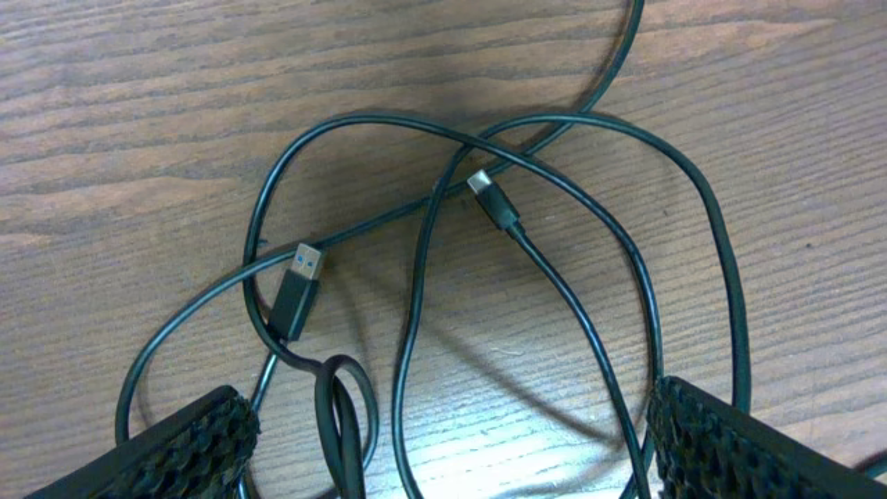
If a cover slid in from the right edge of the image, would the USB plug at [294, 282] be hidden before or after the smaller plug at [488, 197]?
after
A person stands in front of the camera, facing it. Which of their hands, right or left, is farther from the USB plug at [294, 282]?
left
If the robot must leave behind whichever item appears nearer the bottom of the photo, which of the smaller plug at [488, 197] or the USB plug at [294, 282] does it take?
the smaller plug
